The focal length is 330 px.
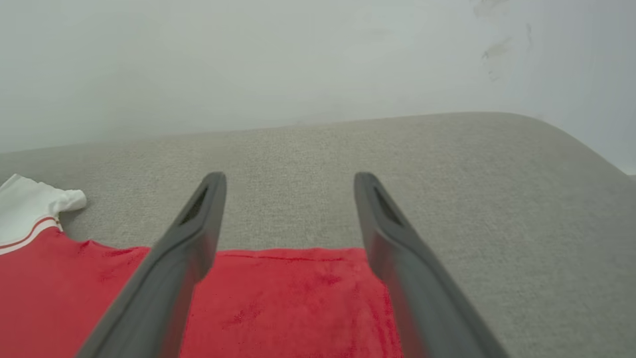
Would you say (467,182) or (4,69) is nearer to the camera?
(467,182)

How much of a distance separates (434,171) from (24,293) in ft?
1.18

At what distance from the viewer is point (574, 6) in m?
0.55

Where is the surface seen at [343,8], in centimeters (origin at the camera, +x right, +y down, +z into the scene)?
(4.1, -27.8, 52.2)

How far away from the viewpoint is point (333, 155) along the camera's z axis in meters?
0.36

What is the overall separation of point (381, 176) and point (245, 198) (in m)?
0.13

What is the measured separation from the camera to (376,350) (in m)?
0.19

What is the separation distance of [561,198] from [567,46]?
0.44m

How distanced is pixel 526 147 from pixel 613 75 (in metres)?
0.44

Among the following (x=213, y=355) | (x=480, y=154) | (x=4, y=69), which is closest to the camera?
(x=213, y=355)

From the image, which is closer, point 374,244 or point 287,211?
point 374,244

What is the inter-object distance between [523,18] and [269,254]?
586 mm

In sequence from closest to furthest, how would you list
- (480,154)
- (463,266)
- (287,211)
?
1. (463,266)
2. (287,211)
3. (480,154)

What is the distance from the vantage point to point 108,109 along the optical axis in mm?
590

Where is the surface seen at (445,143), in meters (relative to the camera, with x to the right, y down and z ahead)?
(0.141, -0.040, 0.376)

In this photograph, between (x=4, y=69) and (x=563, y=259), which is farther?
(x=4, y=69)

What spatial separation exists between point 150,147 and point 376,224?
1.304ft

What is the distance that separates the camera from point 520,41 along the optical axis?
576mm

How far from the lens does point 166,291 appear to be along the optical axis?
65mm

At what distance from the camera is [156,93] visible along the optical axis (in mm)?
580

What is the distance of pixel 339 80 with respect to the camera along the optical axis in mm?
594

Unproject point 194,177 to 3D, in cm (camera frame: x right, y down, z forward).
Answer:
(-13.0, -0.1, 33.4)

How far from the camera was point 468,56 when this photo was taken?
58.6 cm
